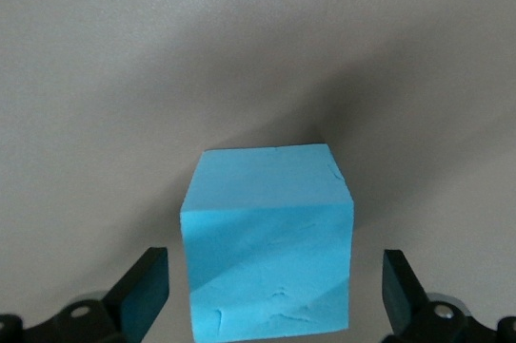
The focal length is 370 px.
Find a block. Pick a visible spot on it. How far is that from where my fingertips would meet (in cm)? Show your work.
Where the fingertips would meet: pixel (276, 258), depth ≈ 16.4 cm
Block: pixel (268, 212), depth ≈ 12.7 cm
Forward = object depth − fingertip depth = 12.7 − 16.4 = -3.7 cm
Right of the fingertips ≈ 0.0 cm
Down from the fingertips ≈ -3.0 cm
Straight-line distance = √(forward² + right² + down²) = √((-3.7)² + 0.0² + (-3.0)²) = 4.8 cm
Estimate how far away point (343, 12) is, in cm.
17.0
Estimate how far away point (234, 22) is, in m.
0.166
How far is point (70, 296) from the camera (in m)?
0.195
